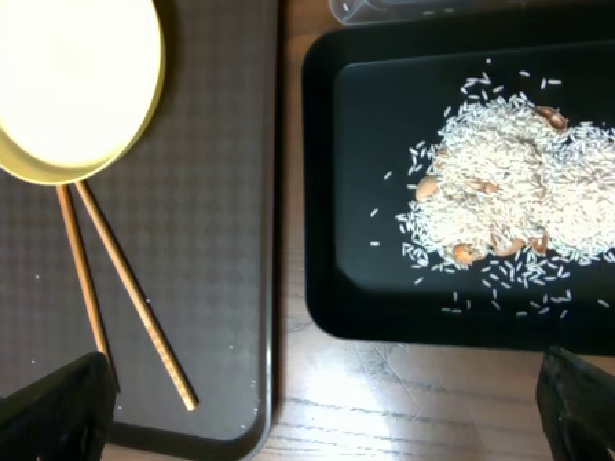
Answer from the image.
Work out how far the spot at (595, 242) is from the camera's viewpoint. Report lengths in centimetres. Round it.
About 26 cm
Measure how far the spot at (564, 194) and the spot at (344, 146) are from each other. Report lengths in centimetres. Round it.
About 14 cm
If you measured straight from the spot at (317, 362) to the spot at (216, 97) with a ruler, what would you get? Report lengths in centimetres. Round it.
About 21 cm
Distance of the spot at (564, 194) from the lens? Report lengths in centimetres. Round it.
About 26 cm
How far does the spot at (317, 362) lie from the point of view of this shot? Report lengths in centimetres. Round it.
About 32 cm
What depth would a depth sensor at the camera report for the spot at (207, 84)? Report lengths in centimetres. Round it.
About 33 cm
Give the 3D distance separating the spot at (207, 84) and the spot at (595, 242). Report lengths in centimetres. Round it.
About 28 cm
